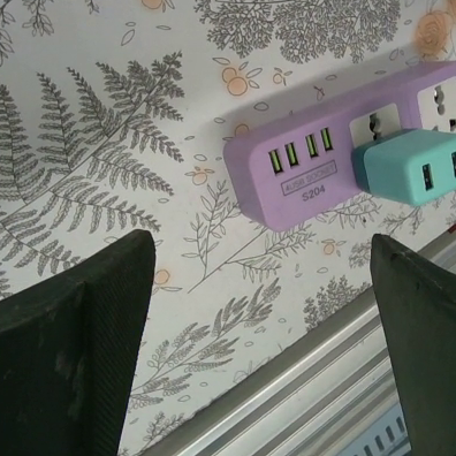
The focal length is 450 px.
Question: If the image gets a direction arrow showing which way the gripper must move to reach the teal plug, does it point left or right?
Answer: right

Question: Nudging the teal plug so it sits nearer the image's vertical centre line means moving it which way, right or left?
Answer: left

